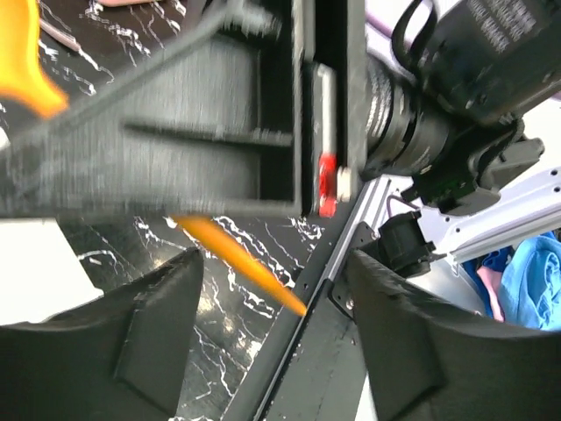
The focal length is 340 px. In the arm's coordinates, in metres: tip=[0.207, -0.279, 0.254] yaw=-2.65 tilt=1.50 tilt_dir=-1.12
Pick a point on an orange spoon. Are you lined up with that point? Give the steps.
Orange spoon: at (24, 82)
Going straight down, the gripper lands at: (120, 360)
Error right in the image ≈ -0.100 m
Error up in the image ≈ 0.004 m
Image right, in the arm's axes = (cos(yaw), sin(yaw)) = (cos(-2.65), sin(-2.65)) = (-0.882, -0.472)
Image up, in the arm's axes = (-sin(yaw), cos(yaw)) = (0.472, -0.882)
Move = error right × image right + error up × image up = -0.100 × (-0.882, -0.472) + 0.004 × (0.472, -0.882) = (0.090, 0.044) m
New position = tip + move = (0.207, -0.279) + (0.090, 0.044) = (0.297, -0.235) m
Length of the move = √(0.090² + 0.044²) = 0.100 m
Lined up (within 0.02 m)? 0.100 ≥ 0.02, so no
